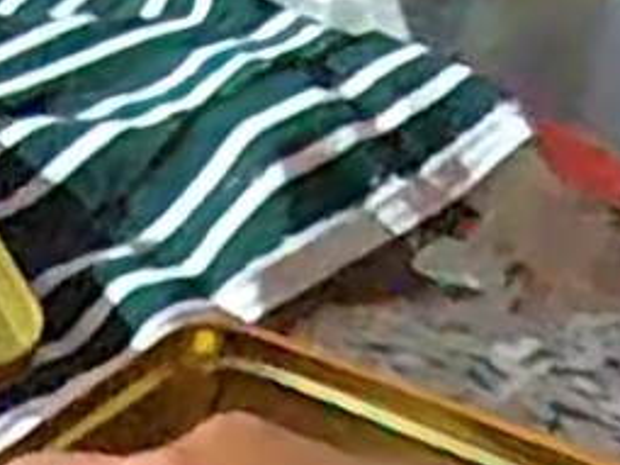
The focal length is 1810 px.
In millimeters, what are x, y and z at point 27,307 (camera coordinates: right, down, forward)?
(-88, 24, 561)

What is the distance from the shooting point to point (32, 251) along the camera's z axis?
24.31 inches

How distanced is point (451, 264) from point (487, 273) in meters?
0.013

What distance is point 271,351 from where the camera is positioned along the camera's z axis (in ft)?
1.612

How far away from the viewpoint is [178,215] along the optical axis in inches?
25.00

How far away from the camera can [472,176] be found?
26.35 inches

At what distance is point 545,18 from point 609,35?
1.36 inches

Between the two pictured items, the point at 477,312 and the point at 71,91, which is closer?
the point at 477,312

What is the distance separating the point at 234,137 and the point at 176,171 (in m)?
0.026

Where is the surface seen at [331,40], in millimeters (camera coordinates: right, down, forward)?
(8, -77, 731)

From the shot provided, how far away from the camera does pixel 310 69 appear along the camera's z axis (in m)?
0.699

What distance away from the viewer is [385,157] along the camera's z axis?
664mm

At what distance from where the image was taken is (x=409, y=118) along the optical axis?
68.3 centimetres

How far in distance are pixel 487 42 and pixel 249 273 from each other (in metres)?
0.385

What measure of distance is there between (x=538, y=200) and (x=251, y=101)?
0.111 metres

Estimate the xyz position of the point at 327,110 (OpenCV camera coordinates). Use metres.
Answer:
(0.006, -0.045, 0.678)

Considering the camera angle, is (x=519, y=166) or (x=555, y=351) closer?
(x=555, y=351)

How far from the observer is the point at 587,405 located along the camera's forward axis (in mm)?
582

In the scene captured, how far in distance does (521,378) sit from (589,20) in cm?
39.9

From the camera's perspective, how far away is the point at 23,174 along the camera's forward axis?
2.120 feet
